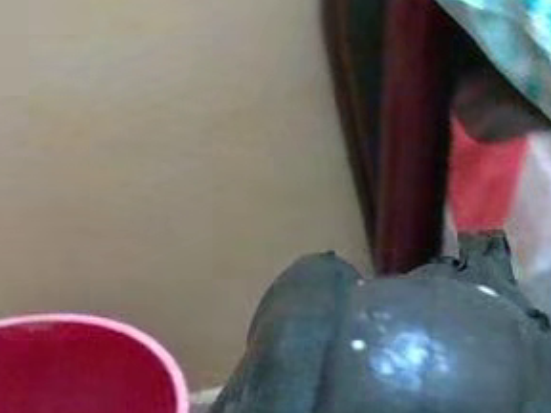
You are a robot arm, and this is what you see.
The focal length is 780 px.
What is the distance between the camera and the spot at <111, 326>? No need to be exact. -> 76 cm.
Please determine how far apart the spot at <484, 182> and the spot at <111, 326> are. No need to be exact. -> 41 cm.
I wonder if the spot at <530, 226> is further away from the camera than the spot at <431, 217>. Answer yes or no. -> No.
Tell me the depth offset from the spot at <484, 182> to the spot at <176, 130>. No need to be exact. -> 22 cm.
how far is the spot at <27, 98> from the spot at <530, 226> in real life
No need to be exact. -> 46 cm.
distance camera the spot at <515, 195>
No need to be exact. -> 48 cm.
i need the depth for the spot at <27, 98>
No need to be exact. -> 71 cm.
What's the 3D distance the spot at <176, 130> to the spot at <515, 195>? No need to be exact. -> 36 cm.
